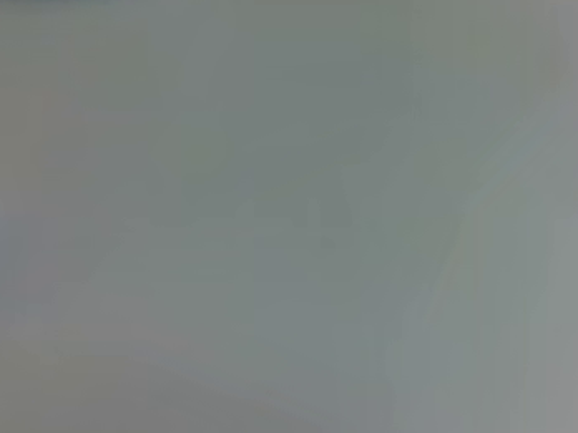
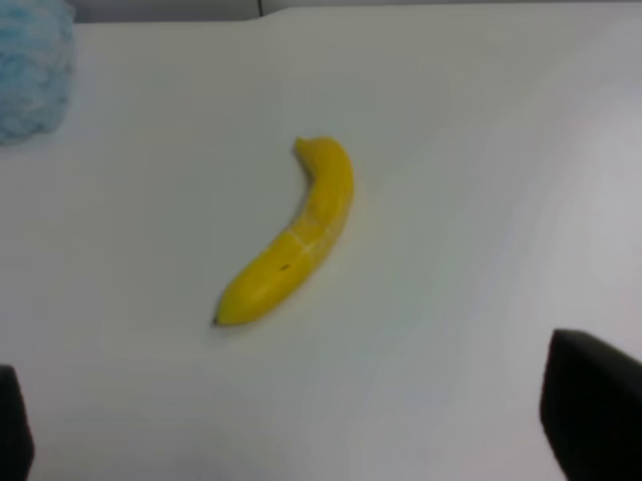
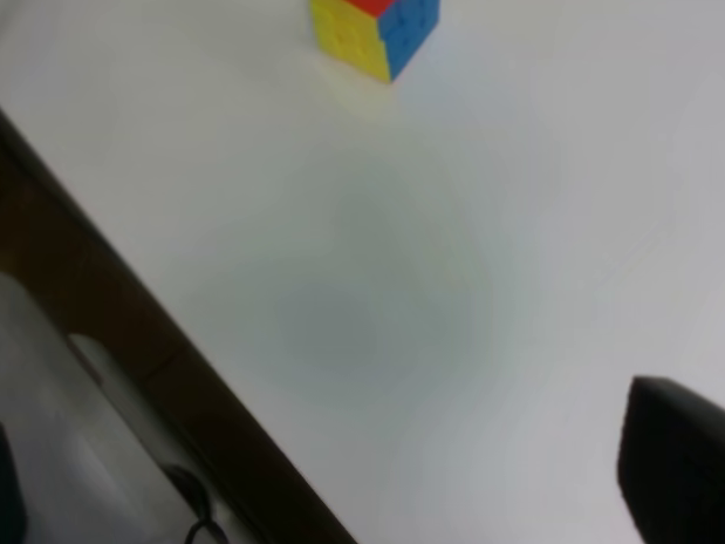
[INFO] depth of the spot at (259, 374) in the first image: 417 millimetres
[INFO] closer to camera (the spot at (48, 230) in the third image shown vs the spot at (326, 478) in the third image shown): the spot at (326, 478) in the third image shown
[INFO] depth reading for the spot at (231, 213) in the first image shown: 469 millimetres
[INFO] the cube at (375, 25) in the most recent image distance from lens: 383 millimetres
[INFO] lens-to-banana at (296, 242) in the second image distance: 423 millimetres
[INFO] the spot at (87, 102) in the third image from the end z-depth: 526 millimetres
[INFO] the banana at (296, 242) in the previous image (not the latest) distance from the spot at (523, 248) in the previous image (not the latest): 167 millimetres
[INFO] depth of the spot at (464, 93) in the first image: 497 millimetres
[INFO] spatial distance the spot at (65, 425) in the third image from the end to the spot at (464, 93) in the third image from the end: 240 millimetres
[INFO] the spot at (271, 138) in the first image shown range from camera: 494 millimetres
